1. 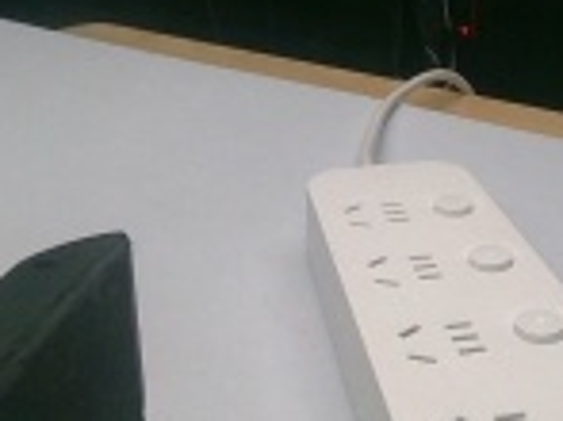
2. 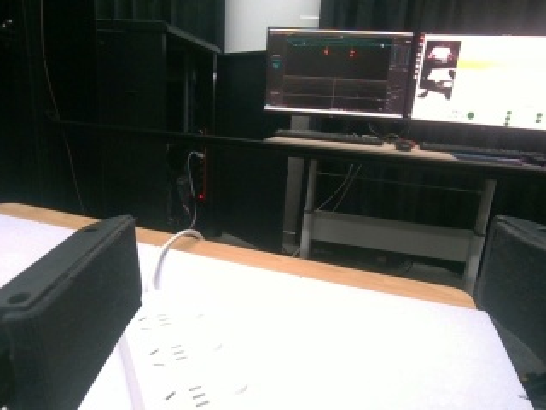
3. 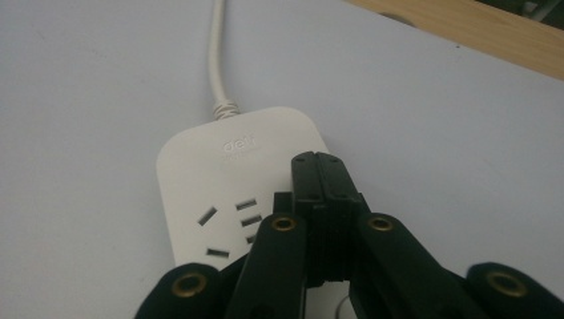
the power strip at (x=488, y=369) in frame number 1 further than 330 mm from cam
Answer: No
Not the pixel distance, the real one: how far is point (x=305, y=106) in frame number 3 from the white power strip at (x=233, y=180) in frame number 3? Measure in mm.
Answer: 76 mm
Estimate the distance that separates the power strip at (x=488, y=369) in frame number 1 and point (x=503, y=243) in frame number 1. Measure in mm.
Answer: 73 mm
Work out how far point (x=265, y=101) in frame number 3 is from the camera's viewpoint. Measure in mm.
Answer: 167 mm
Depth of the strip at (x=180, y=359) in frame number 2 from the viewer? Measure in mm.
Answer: 231 mm
